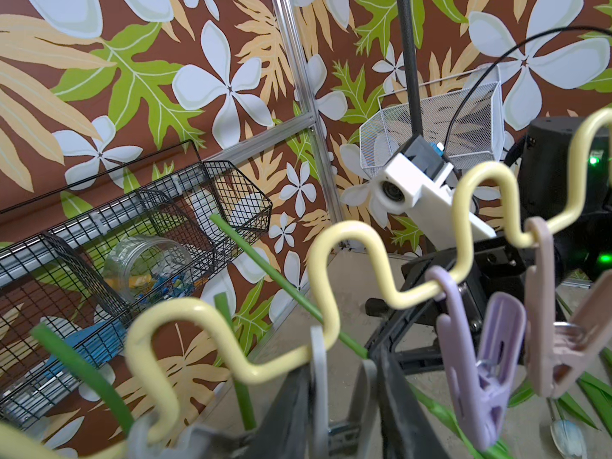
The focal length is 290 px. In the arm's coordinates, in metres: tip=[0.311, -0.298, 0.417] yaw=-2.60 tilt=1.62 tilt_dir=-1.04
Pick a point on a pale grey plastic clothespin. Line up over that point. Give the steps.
Pale grey plastic clothespin: pixel (340, 440)
Going straight down, the gripper lands at: (347, 370)
Gap right in the picture ≈ -0.007 m
Gap up in the picture ≈ -0.011 m
Picture right, in the arm's axes = (cos(yaw), sin(yaw)) = (cos(-2.60), sin(-2.60)) = (-0.857, -0.516)
Picture up, in the arm's axes = (-sin(yaw), cos(yaw)) = (0.516, -0.857)
Move = gap right · picture right + gap up · picture up = -0.007 · (-0.857, -0.516) + (-0.011) · (0.516, -0.857) = (0.000, 0.013) m
Goal = tip + move = (0.311, -0.298) + (0.000, 0.013) = (0.311, -0.285) m
Length of the move = √(0.000² + 0.013²) = 0.013 m
Lined up before the move (within 0.02 m)? 0.013 < 0.02, so yes
